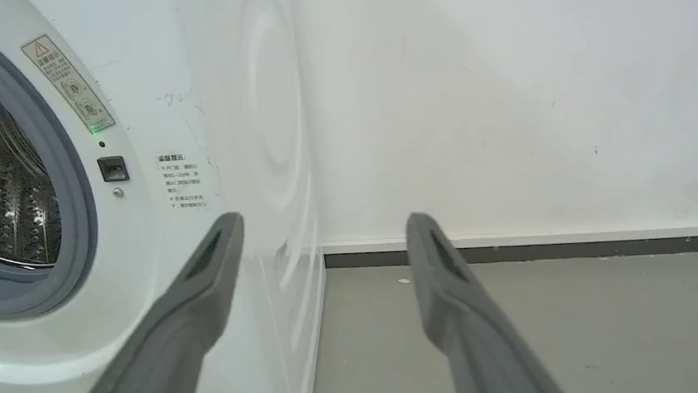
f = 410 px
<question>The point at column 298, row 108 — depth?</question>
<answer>71.5 cm</answer>
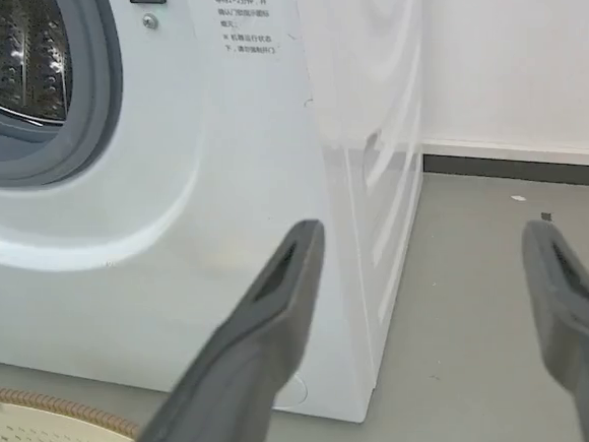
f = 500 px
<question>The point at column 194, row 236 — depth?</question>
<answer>41.6 cm</answer>
